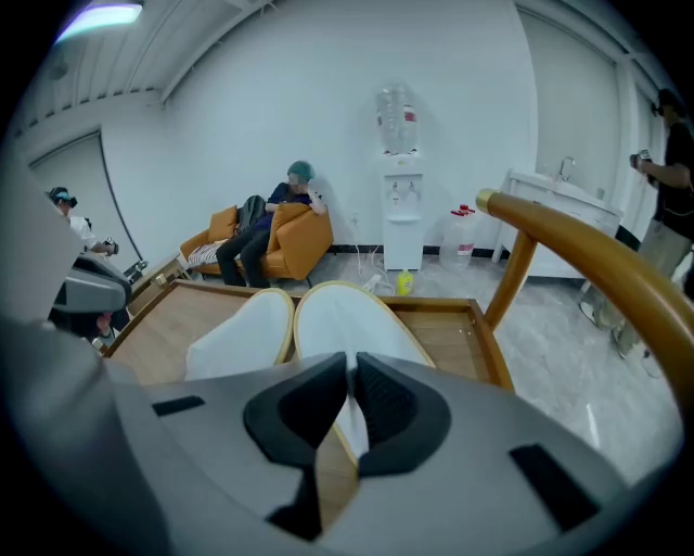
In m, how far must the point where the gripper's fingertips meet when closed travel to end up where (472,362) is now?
0.132

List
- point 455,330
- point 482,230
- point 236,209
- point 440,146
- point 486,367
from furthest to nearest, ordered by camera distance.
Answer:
point 236,209 > point 482,230 > point 440,146 > point 455,330 > point 486,367

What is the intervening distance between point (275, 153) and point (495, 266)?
7.335ft

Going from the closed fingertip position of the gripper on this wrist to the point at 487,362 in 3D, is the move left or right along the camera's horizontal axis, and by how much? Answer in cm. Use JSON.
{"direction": "right", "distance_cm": 13.9}

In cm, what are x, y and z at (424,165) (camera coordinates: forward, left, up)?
(85.0, -44.8, 67.8)

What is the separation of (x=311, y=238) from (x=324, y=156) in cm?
70.8

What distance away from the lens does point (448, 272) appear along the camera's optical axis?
124.1 cm

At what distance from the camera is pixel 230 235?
1.533 meters

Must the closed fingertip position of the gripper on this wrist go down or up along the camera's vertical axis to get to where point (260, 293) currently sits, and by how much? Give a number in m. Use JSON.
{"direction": "up", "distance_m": 0.027}

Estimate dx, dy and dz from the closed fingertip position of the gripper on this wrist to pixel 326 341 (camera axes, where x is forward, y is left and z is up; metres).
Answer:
(0.041, 0.017, -0.010)

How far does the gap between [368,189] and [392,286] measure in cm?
82.0

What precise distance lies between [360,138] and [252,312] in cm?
139.8

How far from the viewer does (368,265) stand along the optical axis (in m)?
1.466

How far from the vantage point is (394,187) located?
0.963 metres

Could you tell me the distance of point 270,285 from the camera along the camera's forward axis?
1.396 metres

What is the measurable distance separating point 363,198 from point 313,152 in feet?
1.918

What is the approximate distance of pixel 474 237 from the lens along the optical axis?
1076 millimetres

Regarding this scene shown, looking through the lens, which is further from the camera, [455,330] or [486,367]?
[455,330]

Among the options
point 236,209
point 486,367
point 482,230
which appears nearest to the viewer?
point 486,367

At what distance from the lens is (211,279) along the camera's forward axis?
169.3 cm

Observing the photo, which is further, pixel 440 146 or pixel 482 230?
pixel 482 230

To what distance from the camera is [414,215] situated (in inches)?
40.90

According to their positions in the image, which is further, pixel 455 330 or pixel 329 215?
pixel 329 215

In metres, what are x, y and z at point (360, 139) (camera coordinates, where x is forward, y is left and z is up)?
(1.041, -0.065, 1.043)

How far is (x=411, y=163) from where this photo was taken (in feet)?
2.778

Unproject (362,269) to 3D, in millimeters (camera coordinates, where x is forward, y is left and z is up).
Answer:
(1428, -95, 49)

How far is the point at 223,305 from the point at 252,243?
3.254 feet
